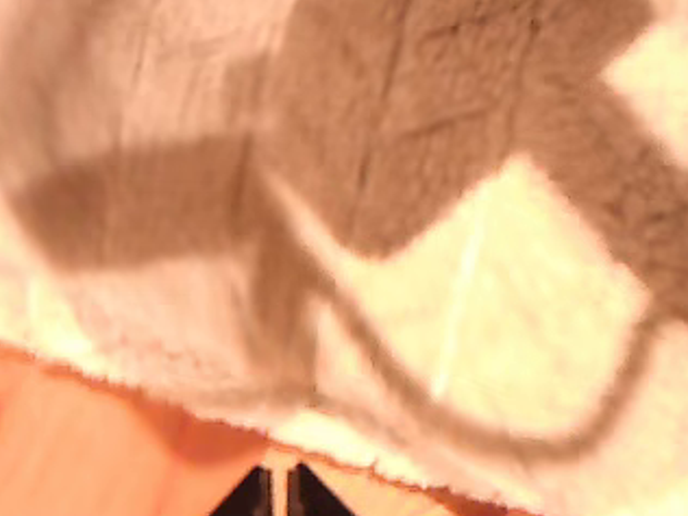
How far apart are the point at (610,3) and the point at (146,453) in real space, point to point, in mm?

119 millimeters

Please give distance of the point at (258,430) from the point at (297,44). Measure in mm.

72 millimeters

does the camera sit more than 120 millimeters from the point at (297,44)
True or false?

true

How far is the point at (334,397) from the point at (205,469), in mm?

29 millimeters

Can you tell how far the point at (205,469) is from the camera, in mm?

184 millimeters

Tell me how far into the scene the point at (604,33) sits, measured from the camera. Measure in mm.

184 millimeters

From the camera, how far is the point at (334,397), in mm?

177 millimeters

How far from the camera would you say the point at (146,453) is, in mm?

184 millimeters

